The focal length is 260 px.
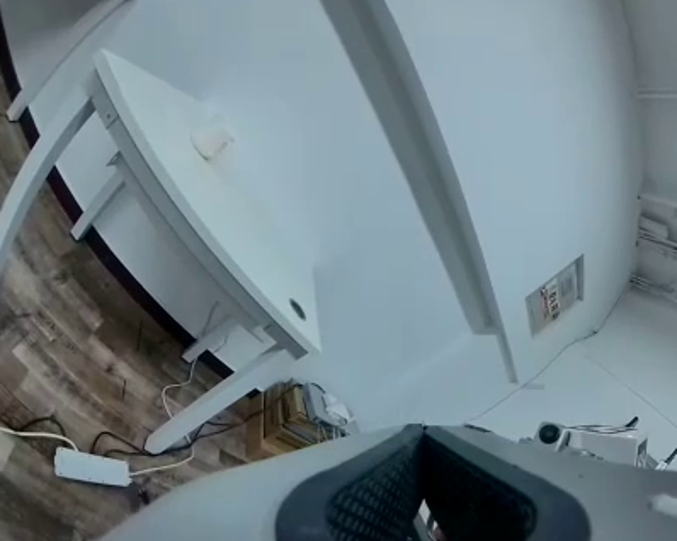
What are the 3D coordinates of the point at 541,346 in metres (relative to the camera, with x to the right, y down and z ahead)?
(1.421, 0.531, 1.401)

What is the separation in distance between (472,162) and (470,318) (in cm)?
90.7

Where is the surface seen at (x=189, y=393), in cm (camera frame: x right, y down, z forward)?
(-67.4, 50.6, 104.2)

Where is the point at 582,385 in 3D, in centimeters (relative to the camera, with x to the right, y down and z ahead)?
(173.9, 83.7, 121.1)

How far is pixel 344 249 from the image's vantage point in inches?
44.83

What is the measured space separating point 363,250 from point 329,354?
57.2 cm

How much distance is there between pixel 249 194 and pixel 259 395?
1020mm

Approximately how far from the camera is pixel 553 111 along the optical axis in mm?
857

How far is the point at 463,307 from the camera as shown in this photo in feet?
4.36

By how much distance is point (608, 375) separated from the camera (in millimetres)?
1125

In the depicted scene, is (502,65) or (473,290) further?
(473,290)

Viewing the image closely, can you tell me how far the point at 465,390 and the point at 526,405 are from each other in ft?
1.64

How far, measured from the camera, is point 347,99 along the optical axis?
93.6 cm

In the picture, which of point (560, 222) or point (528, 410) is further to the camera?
point (528, 410)

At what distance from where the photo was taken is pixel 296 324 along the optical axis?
0.60 meters

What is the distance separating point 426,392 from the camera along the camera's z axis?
59.28 inches

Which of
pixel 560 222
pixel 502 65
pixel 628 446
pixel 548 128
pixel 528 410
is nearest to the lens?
pixel 628 446

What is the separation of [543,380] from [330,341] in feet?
5.41

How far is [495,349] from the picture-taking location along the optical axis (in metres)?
1.48

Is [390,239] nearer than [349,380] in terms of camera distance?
Yes

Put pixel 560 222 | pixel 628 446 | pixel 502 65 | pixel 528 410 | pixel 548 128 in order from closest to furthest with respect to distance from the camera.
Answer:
pixel 628 446, pixel 502 65, pixel 548 128, pixel 560 222, pixel 528 410

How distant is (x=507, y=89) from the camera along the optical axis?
2.683 ft

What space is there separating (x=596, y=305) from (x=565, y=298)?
49.2 centimetres
